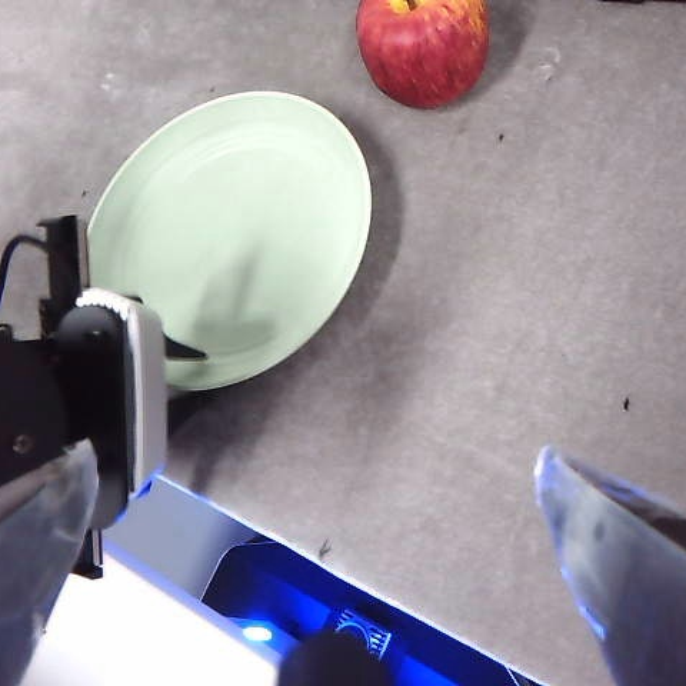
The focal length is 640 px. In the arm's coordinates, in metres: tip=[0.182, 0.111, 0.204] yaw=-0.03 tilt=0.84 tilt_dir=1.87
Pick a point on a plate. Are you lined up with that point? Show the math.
Plate: at (239, 215)
Spot straight below the gripper: (458, 556)
Offset right in the image ≈ -0.124 m
Offset up in the image ≈ 0.214 m
Image right, in the arm's axes = (cos(yaw), sin(yaw)) = (cos(-0.03), sin(-0.03)) = (1.000, -0.030)
Image up, in the arm's axes = (-sin(yaw), cos(yaw)) = (0.030, 1.000)
Move = offset right * image right + offset up * image up = -0.124 * (1.000, -0.030) + 0.214 * (0.030, 1.000) = (-0.118, 0.218) m
Target = tip + move = (0.182, 0.111) + (-0.118, 0.218) = (0.064, 0.329) m
Length of the move = sqrt((-0.118)^2 + 0.218^2) = 0.248 m
Lined up (within 0.02 m)? 0.248 >= 0.02, so no
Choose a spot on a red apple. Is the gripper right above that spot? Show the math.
Red apple: at (422, 46)
Spot straight below the gripper: (458, 556)
Offset right in the image ≈ 0.010 m (measured in the arm's xy plane; from this camera angle, the point appears left of the landing spot)
Offset up in the image ≈ 0.248 m
Image right, in the arm's axes = (cos(yaw), sin(yaw)) = (cos(-0.03), sin(-0.03)) = (1.000, -0.030)
Image up, in the arm's axes = (-sin(yaw), cos(yaw)) = (0.030, 1.000)
Move = offset right * image right + offset up * image up = 0.010 * (1.000, -0.030) + 0.248 * (0.030, 1.000) = (0.017, 0.248) m
Target = tip + move = (0.182, 0.111) + (0.017, 0.248) = (0.199, 0.359) m
Length of the move = sqrt(0.017^2 + 0.248^2) = 0.249 m
Lined up (within 0.02 m)? 0.249 >= 0.02, so no
